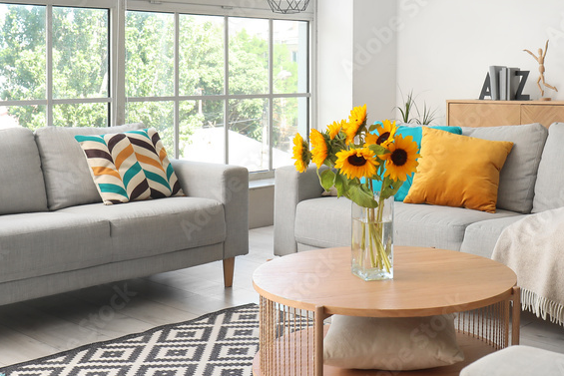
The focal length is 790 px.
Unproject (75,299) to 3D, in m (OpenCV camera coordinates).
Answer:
(-0.96, 0.52, 3.77)

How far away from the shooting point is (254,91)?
5617 mm

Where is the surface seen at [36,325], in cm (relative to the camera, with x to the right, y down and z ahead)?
(-101, 57, 336)

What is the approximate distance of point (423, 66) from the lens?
5.85m

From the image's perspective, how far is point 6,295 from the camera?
3.13 metres

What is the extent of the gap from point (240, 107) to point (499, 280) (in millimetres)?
3453

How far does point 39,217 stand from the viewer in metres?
3.37

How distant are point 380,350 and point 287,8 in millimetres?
3935

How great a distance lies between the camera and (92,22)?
4667 millimetres

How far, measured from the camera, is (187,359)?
290 centimetres

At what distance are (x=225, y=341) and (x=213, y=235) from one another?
0.79 meters

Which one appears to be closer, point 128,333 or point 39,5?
point 128,333

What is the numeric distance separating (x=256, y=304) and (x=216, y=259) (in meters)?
0.35

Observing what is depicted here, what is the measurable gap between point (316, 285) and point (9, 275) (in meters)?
1.41

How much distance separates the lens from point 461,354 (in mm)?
2287

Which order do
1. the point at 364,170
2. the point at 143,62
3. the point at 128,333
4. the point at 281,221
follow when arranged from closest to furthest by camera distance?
the point at 364,170 < the point at 128,333 < the point at 281,221 < the point at 143,62

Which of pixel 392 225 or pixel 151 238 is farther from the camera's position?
pixel 151 238

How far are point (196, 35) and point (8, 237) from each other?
248 centimetres

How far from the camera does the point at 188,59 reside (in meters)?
5.19

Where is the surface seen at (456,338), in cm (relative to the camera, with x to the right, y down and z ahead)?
(55, 47, 247)

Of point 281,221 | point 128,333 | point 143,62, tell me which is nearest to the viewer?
point 128,333

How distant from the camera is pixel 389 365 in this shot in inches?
87.7

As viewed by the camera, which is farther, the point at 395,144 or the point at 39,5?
the point at 39,5
